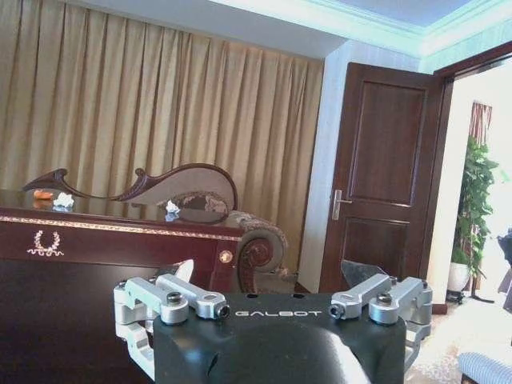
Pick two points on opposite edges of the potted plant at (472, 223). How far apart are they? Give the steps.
Real size ≈ 140.9 cm
Edges: (465, 284), (481, 146)
Apparent size = sqrt((481 - 465)^2 + (284 - 146)^2) = 139 px
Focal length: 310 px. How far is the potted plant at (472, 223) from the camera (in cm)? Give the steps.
Depth = focal length * real size / apparent size = 310 * 140.9 / 139 = 314.2 cm
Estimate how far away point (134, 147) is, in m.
2.954
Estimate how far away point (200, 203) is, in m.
2.318
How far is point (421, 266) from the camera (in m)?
2.532
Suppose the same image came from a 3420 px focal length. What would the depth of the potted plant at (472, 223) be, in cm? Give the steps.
Depth = focal length * real size / apparent size = 3420 * 140.9 / 139 = 3466.7 cm
